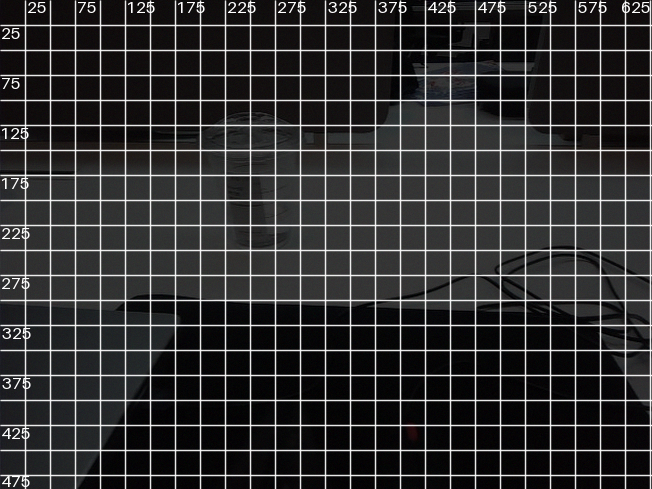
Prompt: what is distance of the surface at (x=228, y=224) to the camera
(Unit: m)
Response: 0.440 meters.

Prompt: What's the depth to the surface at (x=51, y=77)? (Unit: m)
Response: 0.683 meters.

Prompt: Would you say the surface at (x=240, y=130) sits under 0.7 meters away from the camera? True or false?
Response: True.

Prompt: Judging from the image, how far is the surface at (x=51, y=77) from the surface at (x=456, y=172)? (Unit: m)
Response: 0.601 meters.

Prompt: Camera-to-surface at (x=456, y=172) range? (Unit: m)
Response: 0.616 meters.

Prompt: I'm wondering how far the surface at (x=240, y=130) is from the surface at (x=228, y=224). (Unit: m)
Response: 0.089 meters.

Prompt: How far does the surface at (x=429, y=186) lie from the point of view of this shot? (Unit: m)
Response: 0.576 meters.

